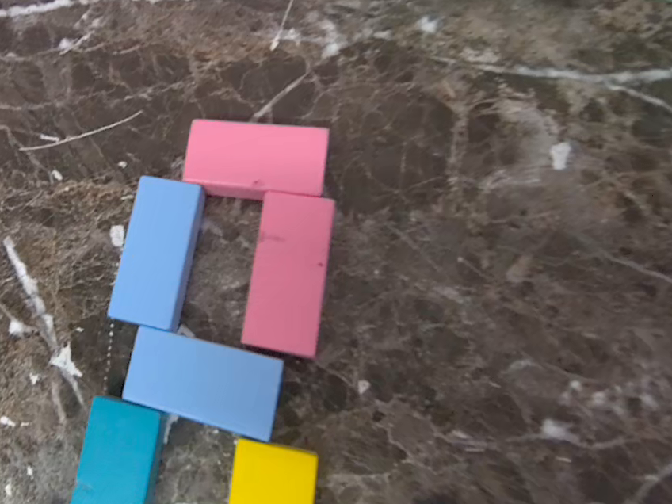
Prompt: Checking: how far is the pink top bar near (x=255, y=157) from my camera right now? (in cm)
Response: approximately 22.9 cm

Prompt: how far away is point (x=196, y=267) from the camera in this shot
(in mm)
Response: approximately 233 mm

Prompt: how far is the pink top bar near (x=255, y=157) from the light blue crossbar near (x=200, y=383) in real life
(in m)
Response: approximately 0.091 m

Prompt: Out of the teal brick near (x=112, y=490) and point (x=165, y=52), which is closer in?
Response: the teal brick near (x=112, y=490)

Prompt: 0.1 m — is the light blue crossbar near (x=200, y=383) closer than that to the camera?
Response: no

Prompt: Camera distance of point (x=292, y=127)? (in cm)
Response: approximately 25.0 cm

